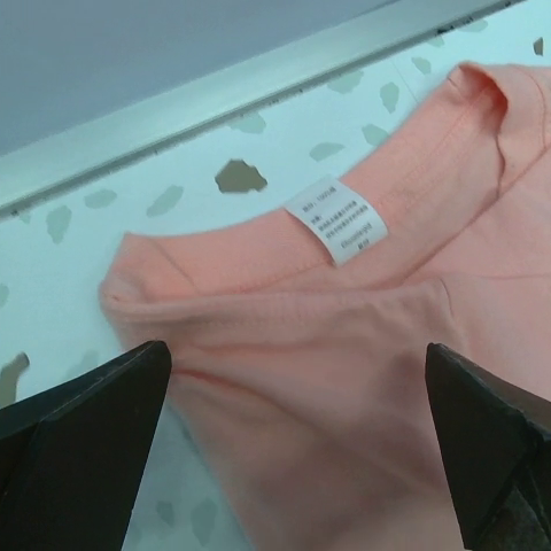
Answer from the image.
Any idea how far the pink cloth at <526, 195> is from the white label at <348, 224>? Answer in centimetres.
8.0 cm

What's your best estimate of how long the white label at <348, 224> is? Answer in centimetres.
3.4 cm

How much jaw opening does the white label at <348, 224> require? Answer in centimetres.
2.4 cm

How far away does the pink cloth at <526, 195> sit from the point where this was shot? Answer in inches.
7.5 in

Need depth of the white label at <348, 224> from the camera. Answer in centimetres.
17.9 cm

